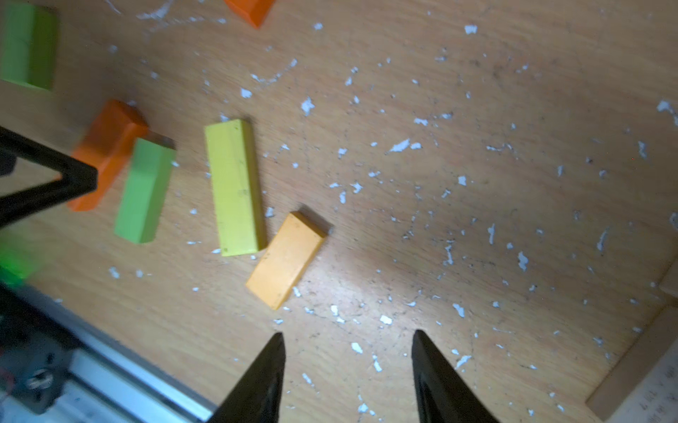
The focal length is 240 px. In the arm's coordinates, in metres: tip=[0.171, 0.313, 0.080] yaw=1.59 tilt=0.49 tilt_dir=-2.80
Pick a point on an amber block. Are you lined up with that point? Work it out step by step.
Amber block: at (286, 259)
Where the gripper would land: (360, 286)
Error right in the image ≈ -0.050 m
Error up in the image ≈ 0.019 m
Image right, in the arm's axes = (cos(yaw), sin(yaw)) = (cos(1.59), sin(1.59)) = (-0.019, 1.000)
Image up, in the arm's axes = (-sin(yaw), cos(yaw)) = (-1.000, -0.019)
Move = error right × image right + error up × image up = -0.050 × (-0.019, 1.000) + 0.019 × (-1.000, -0.019) = (-0.018, -0.050) m
New position = tip + move = (0.171, 0.313) + (-0.018, -0.050) = (0.153, 0.263) m
Distance to move = √((-0.018)² + (-0.050)²) = 0.053 m
Lined up (within 0.02 m)? 0.053 ≥ 0.02, so no
